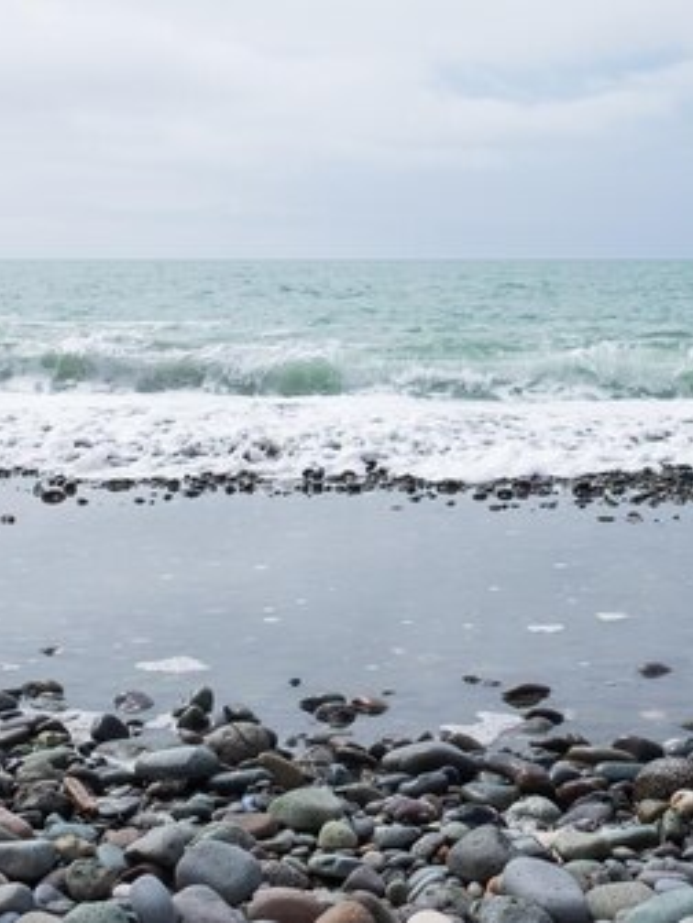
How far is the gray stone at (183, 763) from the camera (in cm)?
516.4
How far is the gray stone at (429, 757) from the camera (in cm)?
526.6
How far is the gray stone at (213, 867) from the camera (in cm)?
418.4
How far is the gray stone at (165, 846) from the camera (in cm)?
433.2
